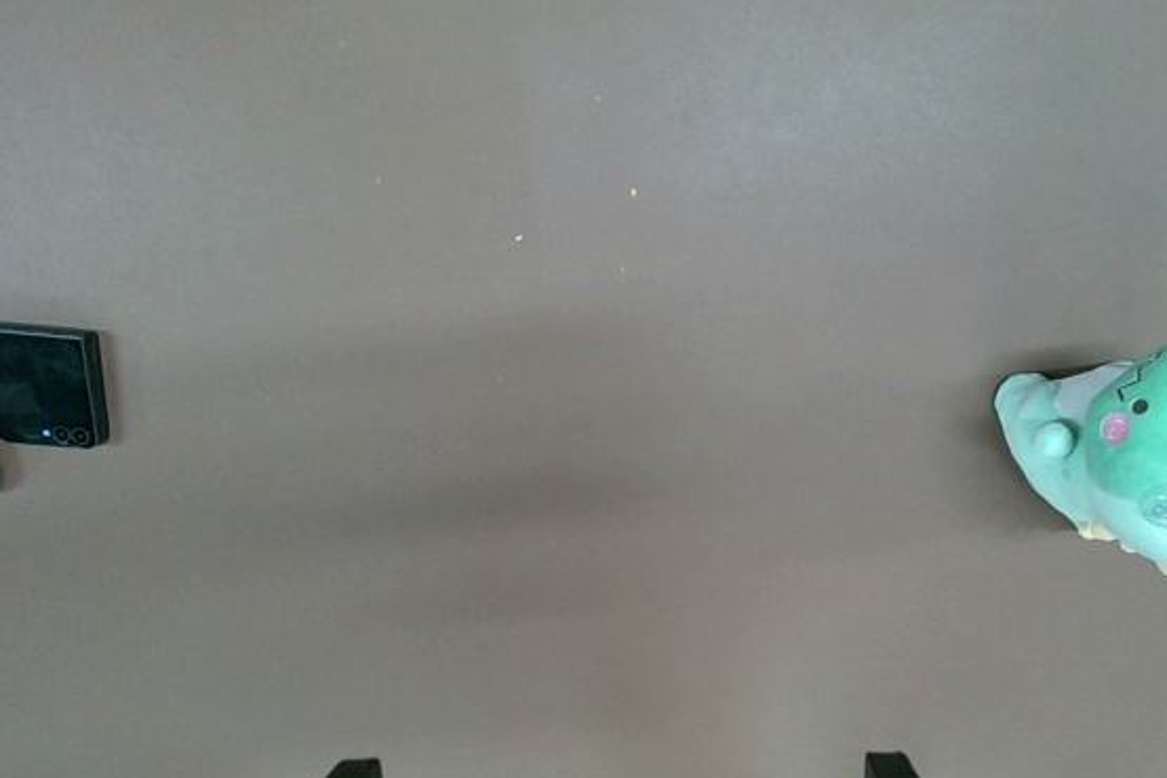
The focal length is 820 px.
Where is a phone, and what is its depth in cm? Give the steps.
Position in the image: (51, 386)
Edge pixels: (54, 327), (54, 445)
Span in pixels = 445 − 327 = 118 px
Real span ≈ 8.6 cm
Depth = focal length × real span ÷ span in pixels = 820 × 8.6 ÷ 118 = 59.8 cm
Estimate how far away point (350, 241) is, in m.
0.546
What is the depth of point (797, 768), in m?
0.681
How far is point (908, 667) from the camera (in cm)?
65.0
